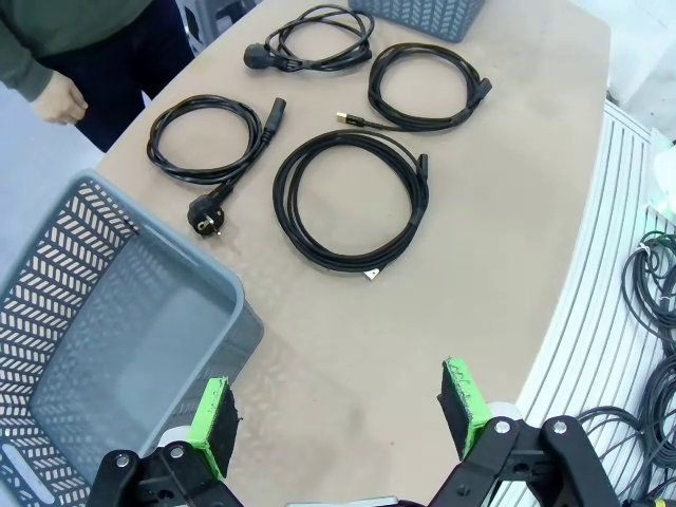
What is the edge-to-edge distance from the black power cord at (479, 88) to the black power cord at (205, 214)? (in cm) 6 centimetres
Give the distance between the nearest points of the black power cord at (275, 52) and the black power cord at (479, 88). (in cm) 1 centimetre
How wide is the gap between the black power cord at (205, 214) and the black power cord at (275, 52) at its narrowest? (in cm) 5 centimetres
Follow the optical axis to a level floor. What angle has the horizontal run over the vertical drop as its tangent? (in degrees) 20°
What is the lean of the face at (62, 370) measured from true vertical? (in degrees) 89°
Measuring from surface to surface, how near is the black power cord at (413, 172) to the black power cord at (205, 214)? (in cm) 3 centimetres
